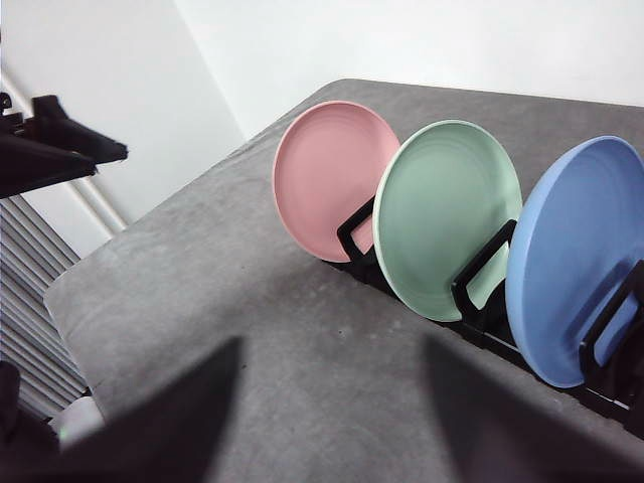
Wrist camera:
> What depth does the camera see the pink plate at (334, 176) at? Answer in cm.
58.8
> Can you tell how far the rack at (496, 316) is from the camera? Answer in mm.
457
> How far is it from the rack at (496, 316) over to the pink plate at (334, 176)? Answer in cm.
26.2
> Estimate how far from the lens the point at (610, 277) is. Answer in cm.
41.1
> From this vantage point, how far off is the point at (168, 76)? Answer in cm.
151.0
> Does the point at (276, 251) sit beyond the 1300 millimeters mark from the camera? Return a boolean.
false
